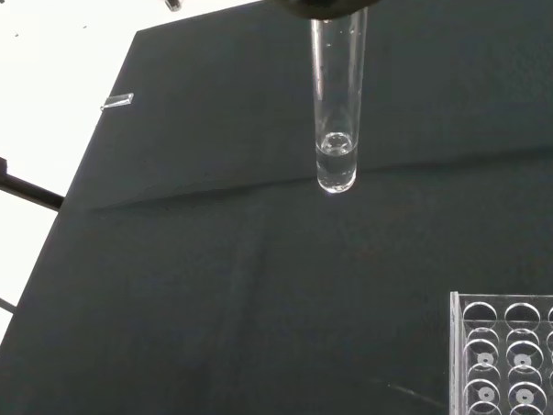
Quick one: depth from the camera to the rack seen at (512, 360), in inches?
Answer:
15.0 in.
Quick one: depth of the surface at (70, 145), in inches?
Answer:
73.4 in.
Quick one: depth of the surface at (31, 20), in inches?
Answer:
99.4 in.
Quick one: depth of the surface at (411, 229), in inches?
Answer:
18.8 in.
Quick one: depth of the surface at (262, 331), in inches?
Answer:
18.3 in.
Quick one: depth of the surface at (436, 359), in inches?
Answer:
16.0 in.
